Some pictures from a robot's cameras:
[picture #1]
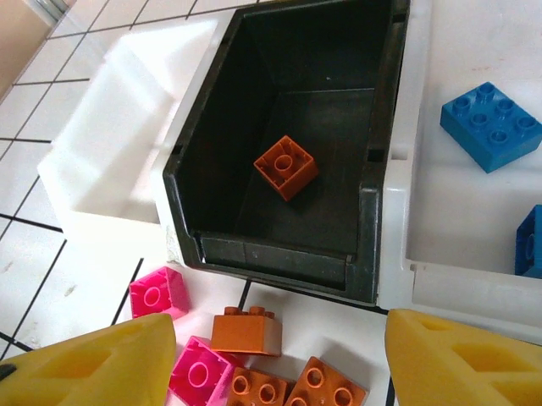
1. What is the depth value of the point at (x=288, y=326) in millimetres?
206 millimeters.
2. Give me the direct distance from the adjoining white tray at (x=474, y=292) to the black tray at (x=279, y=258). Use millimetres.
93 millimeters.
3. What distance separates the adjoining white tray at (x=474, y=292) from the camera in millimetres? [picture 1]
143 millimeters.
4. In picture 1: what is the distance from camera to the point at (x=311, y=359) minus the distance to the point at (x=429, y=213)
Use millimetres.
-27 millimeters.
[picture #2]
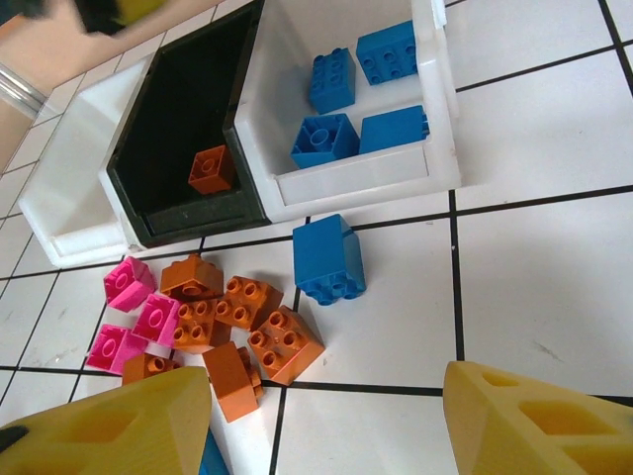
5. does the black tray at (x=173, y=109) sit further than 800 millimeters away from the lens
No.
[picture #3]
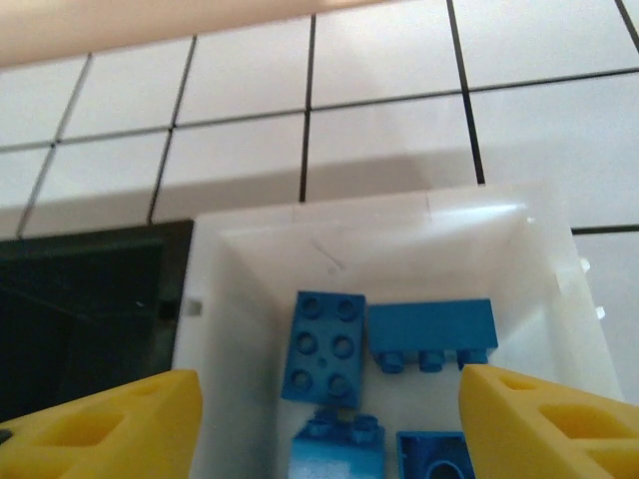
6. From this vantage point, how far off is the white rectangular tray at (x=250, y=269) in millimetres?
154 millimeters.
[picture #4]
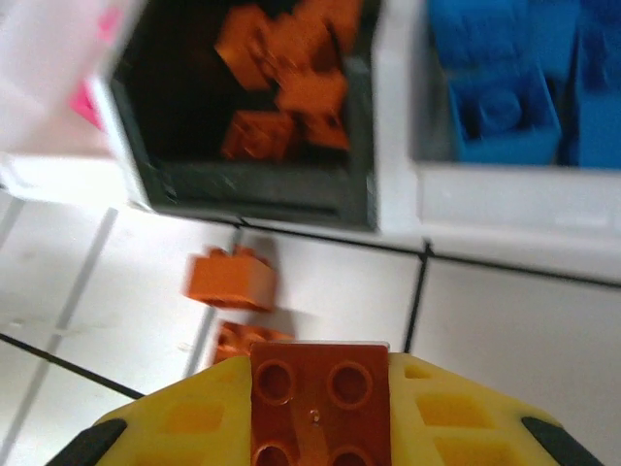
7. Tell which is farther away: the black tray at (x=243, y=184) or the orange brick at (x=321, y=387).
The black tray.
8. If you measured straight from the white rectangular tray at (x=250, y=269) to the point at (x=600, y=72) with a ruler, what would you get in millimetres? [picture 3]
234 millimeters.
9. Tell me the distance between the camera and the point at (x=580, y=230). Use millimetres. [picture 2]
194 millimeters.
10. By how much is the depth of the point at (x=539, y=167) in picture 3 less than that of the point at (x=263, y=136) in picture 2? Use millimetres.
33 millimeters.
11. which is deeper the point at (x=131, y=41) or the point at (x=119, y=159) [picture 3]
The point at (x=131, y=41).
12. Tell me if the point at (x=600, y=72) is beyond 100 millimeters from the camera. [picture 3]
Yes.
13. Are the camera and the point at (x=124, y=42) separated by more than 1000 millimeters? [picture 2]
No.
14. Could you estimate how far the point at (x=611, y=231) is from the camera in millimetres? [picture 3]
188 millimeters.
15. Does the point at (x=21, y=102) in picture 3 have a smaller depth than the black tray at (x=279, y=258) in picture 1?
No.
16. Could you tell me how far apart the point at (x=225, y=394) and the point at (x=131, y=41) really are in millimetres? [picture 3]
335 millimeters.
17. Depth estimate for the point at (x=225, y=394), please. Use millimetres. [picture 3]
129 millimeters.
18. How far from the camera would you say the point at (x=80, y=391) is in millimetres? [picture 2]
310 millimeters.
